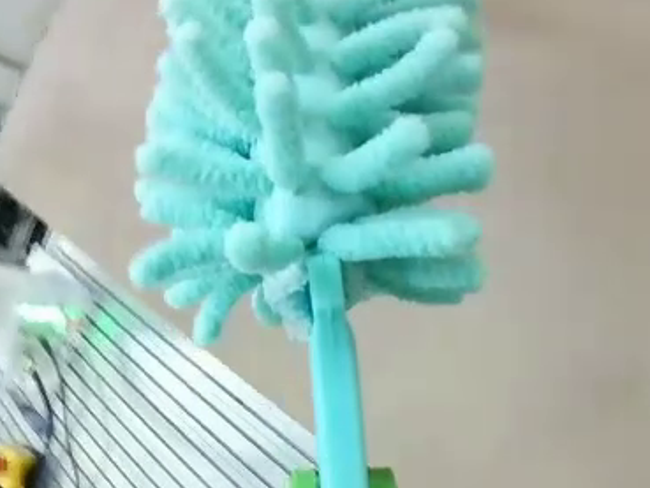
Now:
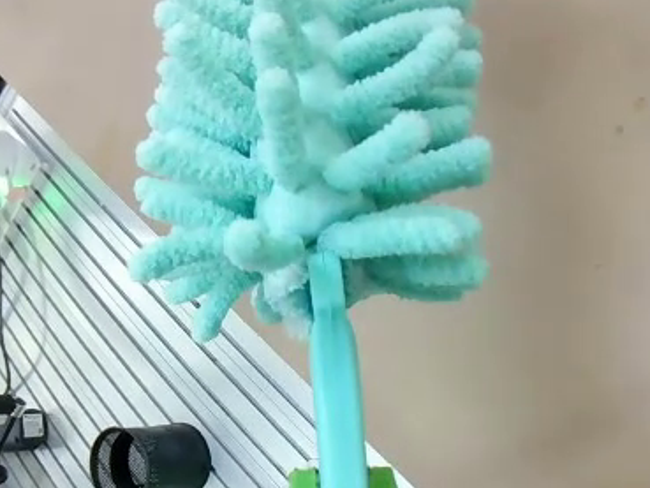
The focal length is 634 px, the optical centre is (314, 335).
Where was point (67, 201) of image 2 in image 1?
[118, 326]
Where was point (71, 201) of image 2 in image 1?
[122, 325]
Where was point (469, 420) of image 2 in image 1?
[451, 448]
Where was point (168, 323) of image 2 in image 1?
[216, 420]
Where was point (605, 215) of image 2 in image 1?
[535, 261]
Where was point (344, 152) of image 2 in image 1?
moved
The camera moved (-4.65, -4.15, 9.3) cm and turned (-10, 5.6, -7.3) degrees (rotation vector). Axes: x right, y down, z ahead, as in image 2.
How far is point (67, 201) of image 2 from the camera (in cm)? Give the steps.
In image 1: (118, 326)
Lens distortion: too large to triangulate
Depth by eye: about 80.9 cm
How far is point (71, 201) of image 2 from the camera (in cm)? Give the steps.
In image 1: (122, 325)
Lens distortion: too large to triangulate
Depth by eye: about 80.7 cm
